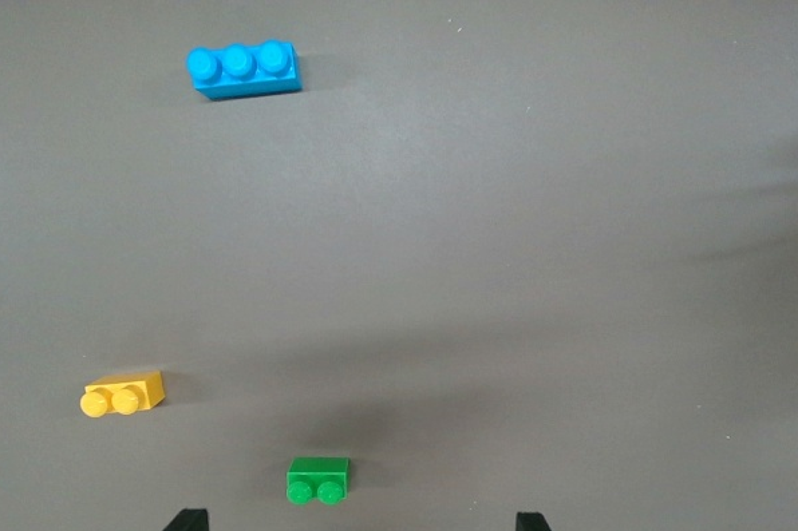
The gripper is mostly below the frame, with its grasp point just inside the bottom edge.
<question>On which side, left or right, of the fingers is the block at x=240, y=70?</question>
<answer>left</answer>
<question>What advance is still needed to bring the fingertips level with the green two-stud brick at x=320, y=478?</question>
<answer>approx. 14.6 in</answer>
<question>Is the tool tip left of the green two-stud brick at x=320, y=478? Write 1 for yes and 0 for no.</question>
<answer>0</answer>
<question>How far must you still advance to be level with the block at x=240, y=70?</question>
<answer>approx. 12.5 in</answer>
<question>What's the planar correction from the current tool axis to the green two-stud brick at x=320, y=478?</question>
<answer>2.8 in to the left; 5.1 in down</answer>
